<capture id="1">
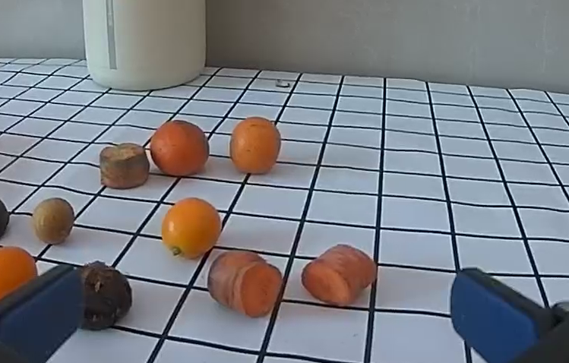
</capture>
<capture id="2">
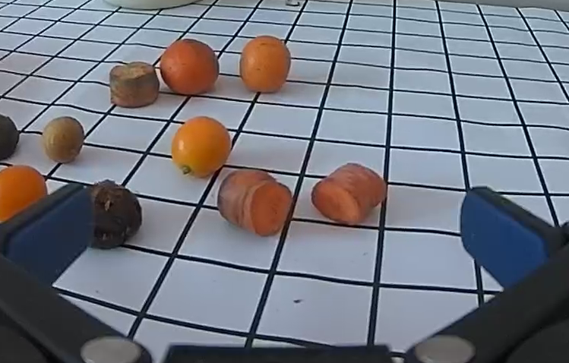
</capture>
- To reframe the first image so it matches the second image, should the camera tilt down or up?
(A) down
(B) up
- (A)
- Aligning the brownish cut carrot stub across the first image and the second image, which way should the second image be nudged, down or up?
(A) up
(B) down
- (B)
